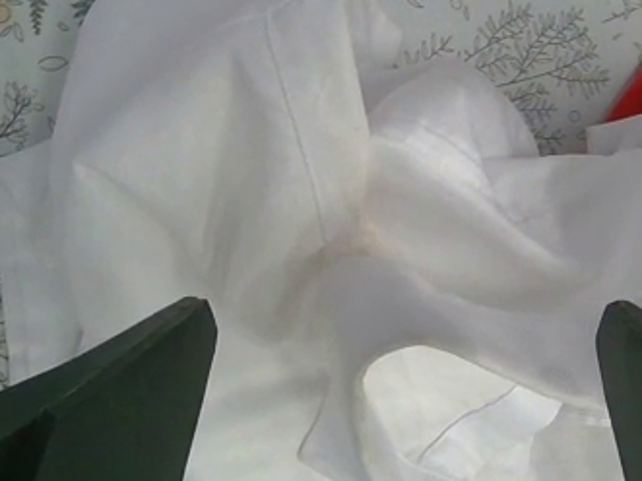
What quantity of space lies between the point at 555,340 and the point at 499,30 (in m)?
0.195

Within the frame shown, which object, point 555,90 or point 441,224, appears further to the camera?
point 555,90

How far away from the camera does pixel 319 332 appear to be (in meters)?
0.244

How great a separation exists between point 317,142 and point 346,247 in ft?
0.122

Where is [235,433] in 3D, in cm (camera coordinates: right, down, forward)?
(-2.9, 6.7, 26.9)

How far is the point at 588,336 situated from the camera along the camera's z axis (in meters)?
0.215

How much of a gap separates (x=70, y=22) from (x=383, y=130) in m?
0.169

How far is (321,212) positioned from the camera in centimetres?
20.9

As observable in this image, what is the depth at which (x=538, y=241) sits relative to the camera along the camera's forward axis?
24.3cm

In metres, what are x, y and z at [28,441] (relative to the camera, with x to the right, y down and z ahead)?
(-0.031, 0.022, 0.086)

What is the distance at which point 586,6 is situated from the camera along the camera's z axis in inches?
14.50

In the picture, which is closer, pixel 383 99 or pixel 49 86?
pixel 383 99

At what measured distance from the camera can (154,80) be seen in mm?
207

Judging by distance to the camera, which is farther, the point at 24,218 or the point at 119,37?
the point at 24,218

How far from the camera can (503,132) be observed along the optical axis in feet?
0.874

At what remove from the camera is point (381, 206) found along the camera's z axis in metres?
0.222

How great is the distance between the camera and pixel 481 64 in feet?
1.161

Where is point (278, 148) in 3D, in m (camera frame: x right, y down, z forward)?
(-0.010, -0.024, 0.196)

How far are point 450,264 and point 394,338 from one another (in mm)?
48

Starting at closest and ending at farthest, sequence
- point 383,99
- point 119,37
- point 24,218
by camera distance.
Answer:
point 383,99 → point 119,37 → point 24,218

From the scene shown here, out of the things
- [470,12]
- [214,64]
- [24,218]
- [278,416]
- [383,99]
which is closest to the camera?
[214,64]

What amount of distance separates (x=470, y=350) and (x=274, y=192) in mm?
67

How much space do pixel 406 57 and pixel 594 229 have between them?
0.133 m
